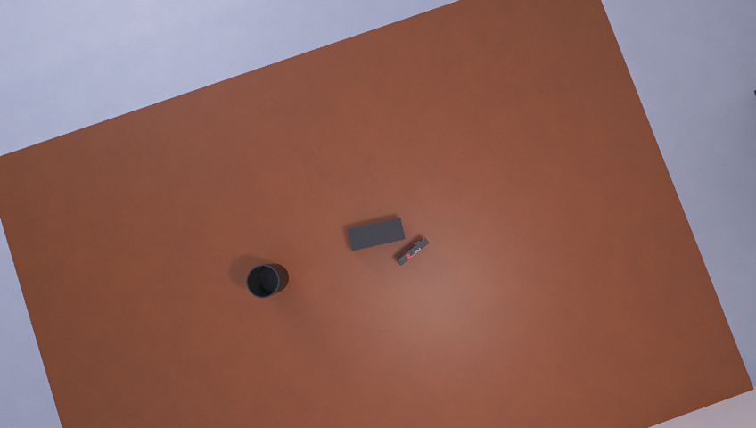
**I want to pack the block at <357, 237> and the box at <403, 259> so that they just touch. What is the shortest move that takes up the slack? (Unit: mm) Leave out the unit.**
23

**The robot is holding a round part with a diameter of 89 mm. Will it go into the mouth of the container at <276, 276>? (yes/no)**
No.

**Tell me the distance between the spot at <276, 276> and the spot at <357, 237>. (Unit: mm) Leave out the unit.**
199

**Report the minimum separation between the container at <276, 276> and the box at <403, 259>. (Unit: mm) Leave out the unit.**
235

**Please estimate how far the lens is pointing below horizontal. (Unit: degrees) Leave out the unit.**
86

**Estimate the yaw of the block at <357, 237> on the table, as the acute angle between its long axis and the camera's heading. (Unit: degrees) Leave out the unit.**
79

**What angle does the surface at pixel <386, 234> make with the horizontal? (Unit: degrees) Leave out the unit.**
0

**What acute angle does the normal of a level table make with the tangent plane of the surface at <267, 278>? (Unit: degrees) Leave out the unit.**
90

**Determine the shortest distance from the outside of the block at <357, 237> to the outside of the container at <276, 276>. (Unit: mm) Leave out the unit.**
148

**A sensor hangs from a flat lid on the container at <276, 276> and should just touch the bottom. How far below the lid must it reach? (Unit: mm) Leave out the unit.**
102

